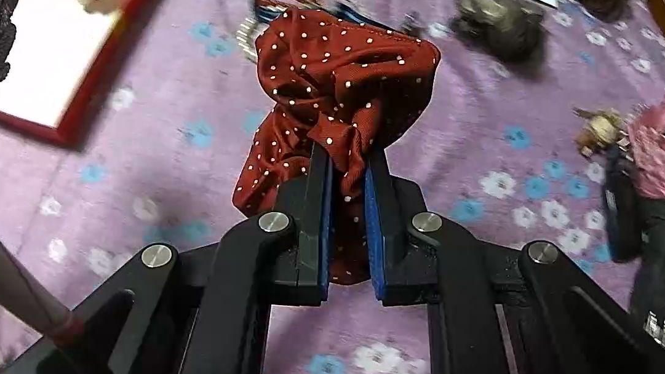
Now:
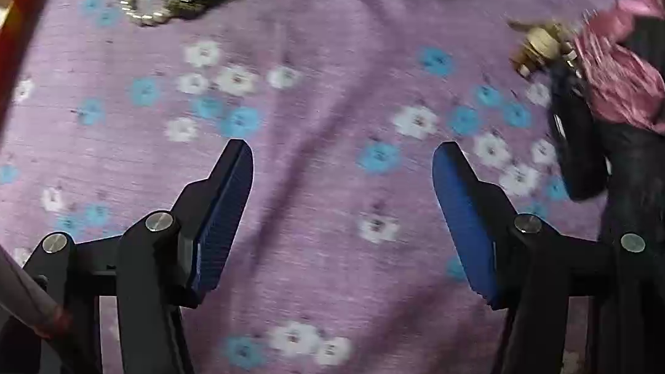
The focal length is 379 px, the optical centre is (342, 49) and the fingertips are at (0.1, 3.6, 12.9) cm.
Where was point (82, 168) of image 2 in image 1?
[183, 184]
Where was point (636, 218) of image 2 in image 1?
[663, 278]
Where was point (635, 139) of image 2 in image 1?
out of view
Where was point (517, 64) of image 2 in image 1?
[581, 146]
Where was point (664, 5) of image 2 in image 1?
out of view
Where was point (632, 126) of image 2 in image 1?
out of view
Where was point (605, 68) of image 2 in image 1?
[651, 153]
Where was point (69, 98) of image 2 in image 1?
[173, 115]
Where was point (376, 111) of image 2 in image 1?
[468, 172]
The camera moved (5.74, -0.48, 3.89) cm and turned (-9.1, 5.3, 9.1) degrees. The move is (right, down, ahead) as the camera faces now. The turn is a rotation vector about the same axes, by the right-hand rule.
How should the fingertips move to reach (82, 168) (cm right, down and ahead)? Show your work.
Same point in image 1: (183, 184)
Lens distortion: too large to triangulate
Depth: about 20.7 cm
Right of the camera: about -18.0 cm
Down from the camera: about 8.2 cm
From the fingertips = (right, down, depth) - fingertips = (-18.0, 8.2, 20.7) - (0.1, 3.6, 12.9) = (-18.1, 4.6, 7.8) cm
Between the fingers? no
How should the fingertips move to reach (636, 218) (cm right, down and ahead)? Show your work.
Same point in image 1: (663, 278)
Lens distortion: too large to triangulate
Depth: about 16.1 cm
Right of the camera: about 17.9 cm
Down from the camera: about 10.3 cm
From the fingertips = (right, down, depth) - fingertips = (17.9, 10.3, 16.1) - (0.1, 3.6, 12.9) = (17.8, 6.7, 3.2) cm
Between the fingers? no
